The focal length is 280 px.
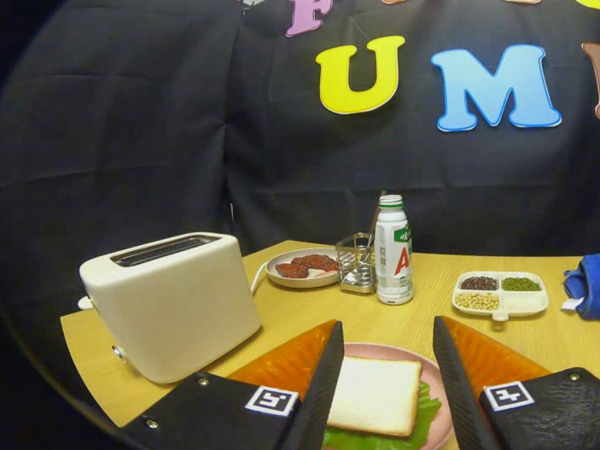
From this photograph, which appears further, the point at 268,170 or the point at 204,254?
the point at 268,170

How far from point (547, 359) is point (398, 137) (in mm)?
721

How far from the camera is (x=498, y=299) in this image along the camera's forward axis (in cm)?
34.2

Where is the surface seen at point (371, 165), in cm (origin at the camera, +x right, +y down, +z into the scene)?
(20.8, -20.5, 79.4)

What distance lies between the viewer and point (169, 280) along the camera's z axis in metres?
0.289

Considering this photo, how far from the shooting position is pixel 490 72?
0.513 m

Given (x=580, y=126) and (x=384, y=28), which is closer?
(x=580, y=126)

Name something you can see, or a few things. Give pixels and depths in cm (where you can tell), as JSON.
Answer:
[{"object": "pink plate", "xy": [423, 448]}, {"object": "cream toaster", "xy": [172, 305], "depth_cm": 29.1}, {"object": "white bottle", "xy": [394, 250], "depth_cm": 42.0}, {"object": "small wire rack", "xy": [357, 263]}]

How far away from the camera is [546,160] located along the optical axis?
471 millimetres

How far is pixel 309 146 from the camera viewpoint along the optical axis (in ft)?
3.000

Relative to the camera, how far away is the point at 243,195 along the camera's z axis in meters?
1.151

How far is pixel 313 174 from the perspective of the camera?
36.48 inches

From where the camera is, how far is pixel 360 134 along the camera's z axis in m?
0.796

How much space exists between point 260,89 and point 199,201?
55.7cm

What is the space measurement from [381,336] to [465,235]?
0.460 metres

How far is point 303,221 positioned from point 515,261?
698 mm

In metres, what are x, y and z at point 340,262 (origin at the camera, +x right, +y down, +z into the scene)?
(0.076, 0.082, 0.524)

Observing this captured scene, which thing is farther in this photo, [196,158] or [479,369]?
[196,158]
